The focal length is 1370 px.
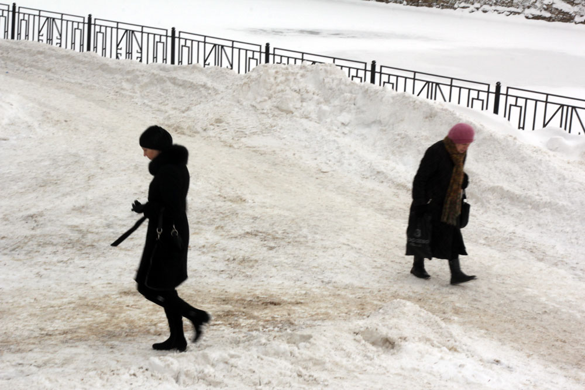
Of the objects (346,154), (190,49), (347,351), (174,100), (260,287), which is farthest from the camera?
(190,49)

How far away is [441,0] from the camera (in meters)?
60.1

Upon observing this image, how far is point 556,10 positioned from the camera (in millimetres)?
54094

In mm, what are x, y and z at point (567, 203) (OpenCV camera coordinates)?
(3230, 103, 16094)

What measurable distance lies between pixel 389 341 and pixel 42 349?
2.22 m

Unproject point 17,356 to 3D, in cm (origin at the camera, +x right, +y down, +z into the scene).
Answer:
(-170, 100, 847)

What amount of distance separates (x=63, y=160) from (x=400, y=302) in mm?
9968

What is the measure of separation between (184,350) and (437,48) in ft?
114

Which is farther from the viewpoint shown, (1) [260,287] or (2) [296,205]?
(2) [296,205]

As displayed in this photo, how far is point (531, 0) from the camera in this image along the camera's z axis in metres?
55.8

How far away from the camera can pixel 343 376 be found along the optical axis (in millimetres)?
7711

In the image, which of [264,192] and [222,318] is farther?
[264,192]

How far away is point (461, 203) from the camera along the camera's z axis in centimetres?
1137

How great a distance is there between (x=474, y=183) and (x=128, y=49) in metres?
15.4

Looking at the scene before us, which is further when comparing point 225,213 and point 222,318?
point 225,213

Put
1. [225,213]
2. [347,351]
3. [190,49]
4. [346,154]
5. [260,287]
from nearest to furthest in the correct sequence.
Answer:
[347,351] < [260,287] < [225,213] < [346,154] < [190,49]

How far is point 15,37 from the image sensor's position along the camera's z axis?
35062mm

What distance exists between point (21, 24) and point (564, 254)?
22784 millimetres

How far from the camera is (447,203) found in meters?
11.2

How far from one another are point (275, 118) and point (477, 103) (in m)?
7.62

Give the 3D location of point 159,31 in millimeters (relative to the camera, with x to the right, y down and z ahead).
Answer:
(-4402, -5422, 45469)

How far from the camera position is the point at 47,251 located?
46.2 ft

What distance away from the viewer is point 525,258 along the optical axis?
45.8 ft
